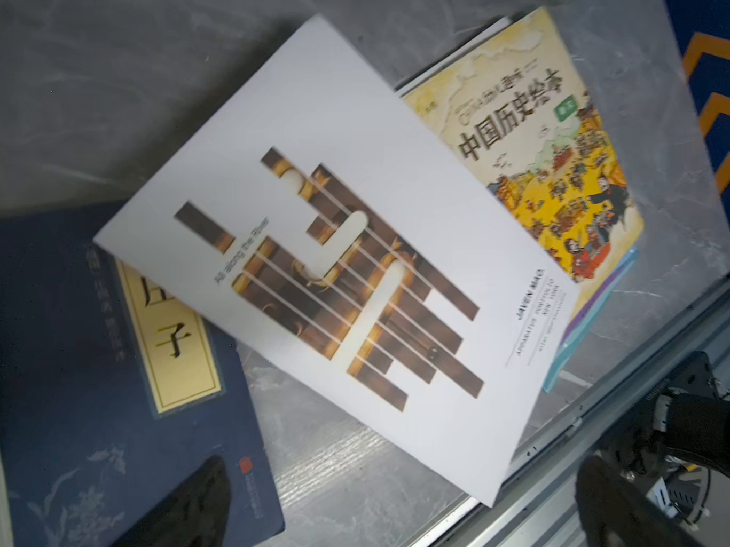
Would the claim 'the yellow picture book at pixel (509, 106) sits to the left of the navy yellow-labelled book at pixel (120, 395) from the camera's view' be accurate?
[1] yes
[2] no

[2] no

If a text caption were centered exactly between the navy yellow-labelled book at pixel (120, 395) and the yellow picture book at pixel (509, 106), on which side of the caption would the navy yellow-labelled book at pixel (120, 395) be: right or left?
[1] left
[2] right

[1] left

